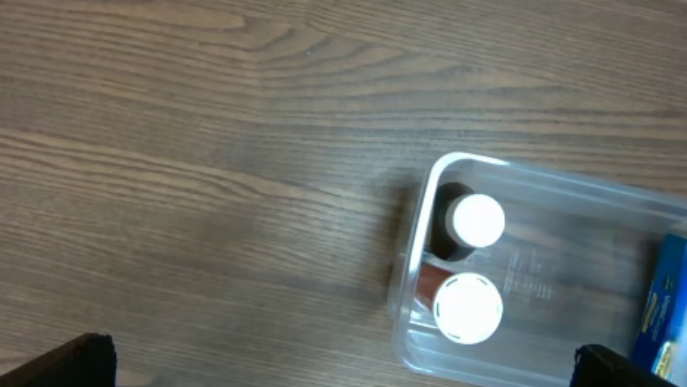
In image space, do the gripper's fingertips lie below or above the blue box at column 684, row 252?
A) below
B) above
A
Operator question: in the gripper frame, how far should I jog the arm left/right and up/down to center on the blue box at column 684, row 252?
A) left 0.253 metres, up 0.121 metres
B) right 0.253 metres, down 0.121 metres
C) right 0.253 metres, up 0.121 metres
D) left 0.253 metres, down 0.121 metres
B
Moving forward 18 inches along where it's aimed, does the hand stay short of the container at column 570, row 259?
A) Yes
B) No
B
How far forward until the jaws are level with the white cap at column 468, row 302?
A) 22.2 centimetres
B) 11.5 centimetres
B
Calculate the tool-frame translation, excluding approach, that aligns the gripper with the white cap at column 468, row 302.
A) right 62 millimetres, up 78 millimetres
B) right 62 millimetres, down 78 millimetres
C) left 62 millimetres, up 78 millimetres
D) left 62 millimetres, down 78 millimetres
B
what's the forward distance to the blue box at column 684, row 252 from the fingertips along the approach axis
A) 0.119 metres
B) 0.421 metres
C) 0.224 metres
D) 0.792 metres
C
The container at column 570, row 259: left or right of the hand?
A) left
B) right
B
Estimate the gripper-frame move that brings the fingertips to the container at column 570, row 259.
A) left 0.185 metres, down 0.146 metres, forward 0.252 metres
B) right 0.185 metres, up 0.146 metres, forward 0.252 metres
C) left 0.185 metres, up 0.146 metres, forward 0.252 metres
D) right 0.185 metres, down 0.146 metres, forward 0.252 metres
D
